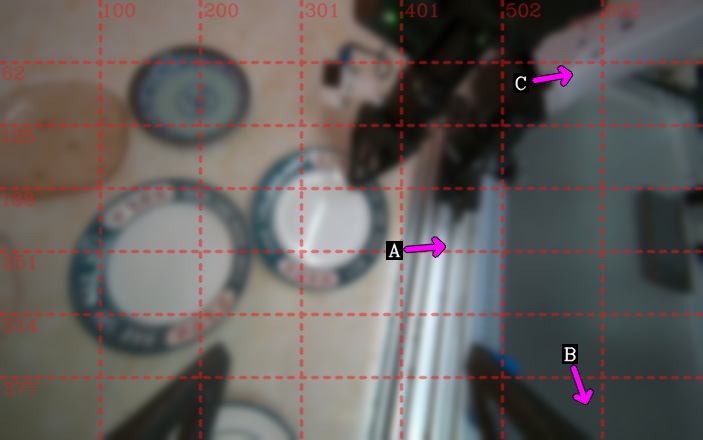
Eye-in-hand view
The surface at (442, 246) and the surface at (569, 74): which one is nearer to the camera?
the surface at (569, 74)
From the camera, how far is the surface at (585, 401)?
32.8 centimetres
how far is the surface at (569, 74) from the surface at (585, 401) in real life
38.4 centimetres
